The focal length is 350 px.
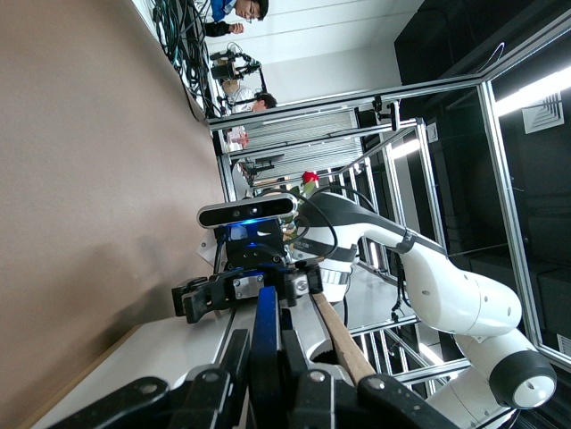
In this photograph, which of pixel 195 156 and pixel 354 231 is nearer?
pixel 354 231

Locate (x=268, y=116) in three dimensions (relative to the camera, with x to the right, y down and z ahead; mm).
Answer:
(-78, -407, 1385)

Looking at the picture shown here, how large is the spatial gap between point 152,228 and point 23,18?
286 millimetres

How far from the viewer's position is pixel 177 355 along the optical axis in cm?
26.2

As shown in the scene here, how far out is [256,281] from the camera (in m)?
0.320

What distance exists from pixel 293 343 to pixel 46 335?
8.07 inches

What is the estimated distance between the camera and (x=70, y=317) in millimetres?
276

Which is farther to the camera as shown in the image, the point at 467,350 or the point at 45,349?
the point at 467,350

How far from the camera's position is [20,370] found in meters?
0.218

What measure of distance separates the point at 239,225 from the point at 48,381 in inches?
7.84

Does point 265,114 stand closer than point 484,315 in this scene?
No

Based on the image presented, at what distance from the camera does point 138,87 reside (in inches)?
22.49

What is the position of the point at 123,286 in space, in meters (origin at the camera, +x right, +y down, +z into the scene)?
(-0.183, 0.075, 0.381)

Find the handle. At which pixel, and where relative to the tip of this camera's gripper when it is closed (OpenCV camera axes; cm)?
[265, 331], offset (-0.1, -0.8, 0.2)

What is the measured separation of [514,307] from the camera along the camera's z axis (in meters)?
0.560

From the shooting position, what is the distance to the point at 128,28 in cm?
57.5

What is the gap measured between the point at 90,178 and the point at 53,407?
0.216m

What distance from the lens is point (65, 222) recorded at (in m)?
0.296
